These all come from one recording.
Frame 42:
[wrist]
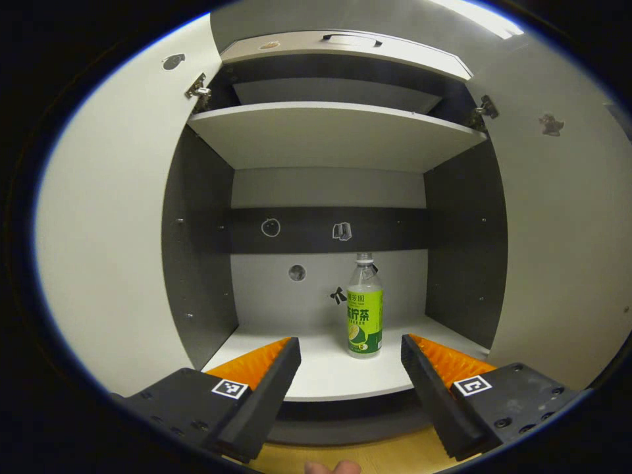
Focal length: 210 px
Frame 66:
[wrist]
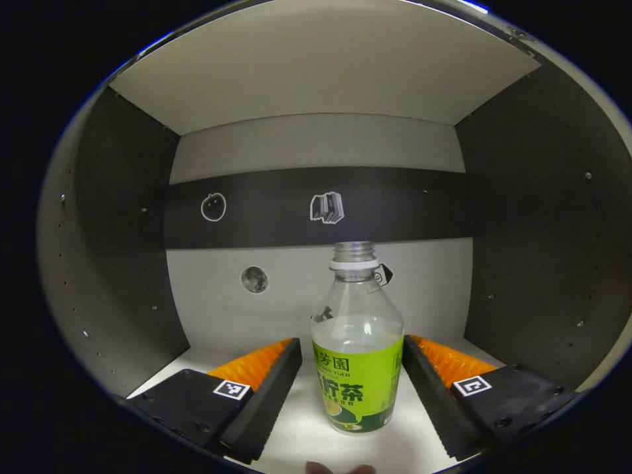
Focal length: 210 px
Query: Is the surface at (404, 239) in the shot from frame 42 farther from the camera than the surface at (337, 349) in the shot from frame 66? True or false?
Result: True.
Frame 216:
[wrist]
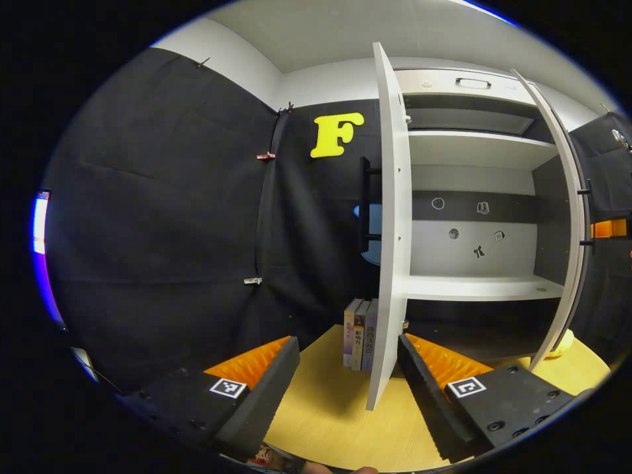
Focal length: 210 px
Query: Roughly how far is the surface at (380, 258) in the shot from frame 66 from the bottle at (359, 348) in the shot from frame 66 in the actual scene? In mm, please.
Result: 178 millimeters.
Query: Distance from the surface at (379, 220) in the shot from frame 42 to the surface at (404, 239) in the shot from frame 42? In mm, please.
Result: 84 millimeters.
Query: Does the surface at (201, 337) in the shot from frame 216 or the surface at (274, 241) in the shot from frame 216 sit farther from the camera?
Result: The surface at (274, 241) in the shot from frame 216.
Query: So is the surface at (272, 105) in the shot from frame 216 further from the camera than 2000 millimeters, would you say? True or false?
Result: False.
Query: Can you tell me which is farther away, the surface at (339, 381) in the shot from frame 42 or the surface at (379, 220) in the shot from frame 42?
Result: The surface at (379, 220) in the shot from frame 42.
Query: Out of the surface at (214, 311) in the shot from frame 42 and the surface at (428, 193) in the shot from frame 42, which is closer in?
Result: The surface at (214, 311) in the shot from frame 42.
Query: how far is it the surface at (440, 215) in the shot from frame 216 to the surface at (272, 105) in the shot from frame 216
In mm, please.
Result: 1286 millimeters.
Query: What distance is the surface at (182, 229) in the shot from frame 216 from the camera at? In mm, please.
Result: 678 millimeters.
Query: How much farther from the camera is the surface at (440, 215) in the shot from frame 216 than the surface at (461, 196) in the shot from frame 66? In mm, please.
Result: 364 millimeters.
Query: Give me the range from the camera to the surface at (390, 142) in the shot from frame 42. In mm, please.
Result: 335 millimeters.
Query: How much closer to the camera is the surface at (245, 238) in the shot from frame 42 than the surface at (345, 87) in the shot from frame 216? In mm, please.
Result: 504 millimeters.
